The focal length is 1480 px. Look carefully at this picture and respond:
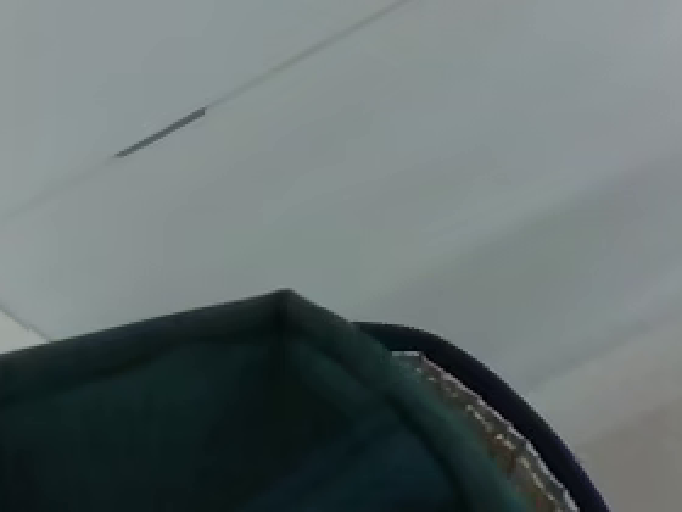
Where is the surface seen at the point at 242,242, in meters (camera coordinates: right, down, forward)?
(-0.053, -0.007, 0.801)

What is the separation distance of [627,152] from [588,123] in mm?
72

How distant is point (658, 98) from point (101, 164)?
0.346 meters

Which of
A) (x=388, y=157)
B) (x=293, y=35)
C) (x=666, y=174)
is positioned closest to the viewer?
(x=293, y=35)

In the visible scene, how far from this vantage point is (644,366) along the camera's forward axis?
4.473ft

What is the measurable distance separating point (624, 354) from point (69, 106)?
2.584 feet

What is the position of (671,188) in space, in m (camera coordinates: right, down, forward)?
(0.216, -0.044, 0.993)

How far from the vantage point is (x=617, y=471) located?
4.963 ft

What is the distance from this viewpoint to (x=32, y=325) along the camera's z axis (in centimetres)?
78.7

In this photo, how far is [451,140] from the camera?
79.3 centimetres

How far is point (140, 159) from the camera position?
67.8 cm

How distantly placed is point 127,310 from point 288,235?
0.099 meters

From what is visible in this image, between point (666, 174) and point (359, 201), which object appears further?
point (666, 174)

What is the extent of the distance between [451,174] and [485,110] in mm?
64

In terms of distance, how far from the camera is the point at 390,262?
0.911 metres

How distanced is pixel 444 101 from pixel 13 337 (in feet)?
0.822

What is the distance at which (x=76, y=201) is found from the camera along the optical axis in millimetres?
688

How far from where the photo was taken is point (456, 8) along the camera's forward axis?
67.7cm

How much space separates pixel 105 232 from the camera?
72.7cm

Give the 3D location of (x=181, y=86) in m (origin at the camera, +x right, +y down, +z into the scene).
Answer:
(-0.069, -0.073, 0.639)

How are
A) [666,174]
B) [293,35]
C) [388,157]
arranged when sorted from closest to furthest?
[293,35], [388,157], [666,174]

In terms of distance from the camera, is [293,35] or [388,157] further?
[388,157]
